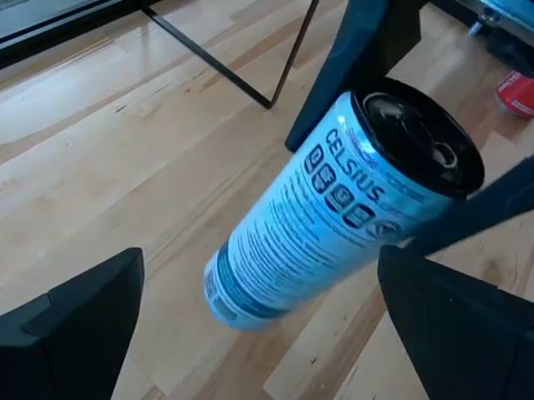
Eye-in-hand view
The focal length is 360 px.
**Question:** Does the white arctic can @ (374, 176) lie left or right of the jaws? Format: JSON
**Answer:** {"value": "right"}

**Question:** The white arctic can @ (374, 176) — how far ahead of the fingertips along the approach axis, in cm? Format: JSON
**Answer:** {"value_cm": 0.9}

